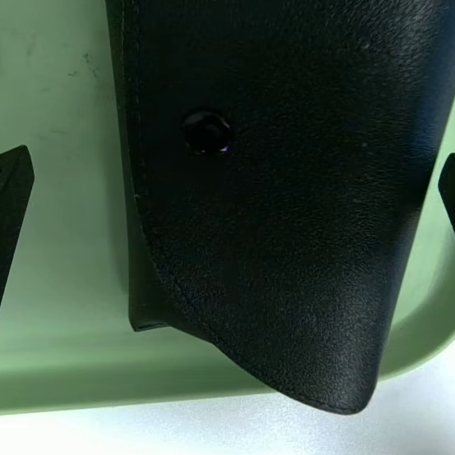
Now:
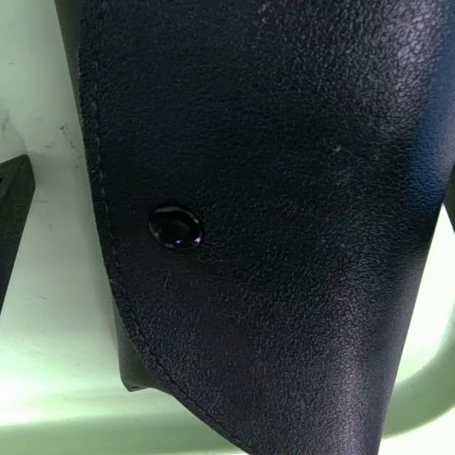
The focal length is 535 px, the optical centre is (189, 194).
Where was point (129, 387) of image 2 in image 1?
[135, 326]
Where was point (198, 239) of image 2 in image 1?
[225, 148]
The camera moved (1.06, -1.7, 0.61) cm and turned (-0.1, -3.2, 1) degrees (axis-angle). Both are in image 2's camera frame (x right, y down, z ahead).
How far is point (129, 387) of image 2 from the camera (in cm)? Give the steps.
Same point in image 1: (135, 326)
Lens distortion: small
Corrected for the turn = (135, 326) rotated by (0.1, 3.2, -1) degrees = (167, 325)
Parallax in y = 325 − 387 = -62 px
Pixels from centre = 325 − 194 = 131 px
Depth = (focal length × move down − pixels from centre × move ahead) ÷ parallax = (535 × (-1.7) − 131 × 0.61) ÷ (-62) = (-909.5 − 79.91) ÷ (-62) = -989.41 ÷ (-62) = 16.0 cm
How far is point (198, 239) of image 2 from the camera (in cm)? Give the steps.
Same point in image 1: (225, 148)
Lens distortion: small
Corrected for the turn = (225, 148) rotated by (0.1, 3.2, -1) degrees = (254, 146)
Parallax in y = 146 − 239 = -93 px
Pixels from centre = 146 − 194 = -48 px
Depth = (focal length × move down − pixels from centre × move ahead) ÷ parallax = (535 × (-1.7) − (-48) × 0.61) ÷ (-93) = (-909.5 − (-29.28)) ÷ (-93) = -880.22 ÷ (-93) = 9.5 cm
